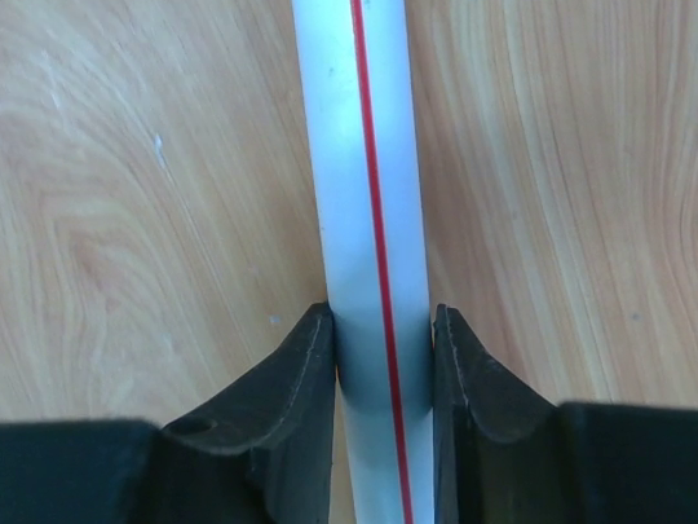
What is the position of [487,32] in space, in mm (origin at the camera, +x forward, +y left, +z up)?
(144, -37, 61)

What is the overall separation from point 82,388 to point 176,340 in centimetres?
2.7

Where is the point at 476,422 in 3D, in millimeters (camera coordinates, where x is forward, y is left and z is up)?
(73, -17, -21)

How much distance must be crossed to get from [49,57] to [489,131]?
0.361 feet

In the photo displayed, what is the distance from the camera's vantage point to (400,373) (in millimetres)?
131

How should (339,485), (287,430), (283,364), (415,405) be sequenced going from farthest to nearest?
1. (339,485)
2. (415,405)
3. (283,364)
4. (287,430)

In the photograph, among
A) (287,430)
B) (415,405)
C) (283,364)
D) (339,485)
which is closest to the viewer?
(287,430)

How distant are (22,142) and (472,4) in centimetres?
11.6

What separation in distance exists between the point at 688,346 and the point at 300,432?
5.78 inches

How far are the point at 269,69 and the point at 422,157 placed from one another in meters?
0.045

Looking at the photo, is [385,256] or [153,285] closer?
[385,256]

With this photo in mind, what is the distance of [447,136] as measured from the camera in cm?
14.8

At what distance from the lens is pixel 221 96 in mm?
139

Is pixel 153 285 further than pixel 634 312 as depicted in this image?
No

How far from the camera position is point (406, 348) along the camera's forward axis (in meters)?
0.130

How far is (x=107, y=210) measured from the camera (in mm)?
141

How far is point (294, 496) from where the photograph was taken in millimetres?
78

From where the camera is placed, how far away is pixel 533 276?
15.9 centimetres

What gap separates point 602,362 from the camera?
0.552 feet

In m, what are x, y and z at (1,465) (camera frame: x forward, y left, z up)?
(0.035, 0.021, -0.012)

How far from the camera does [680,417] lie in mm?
33

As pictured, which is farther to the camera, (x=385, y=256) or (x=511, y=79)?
(x=511, y=79)
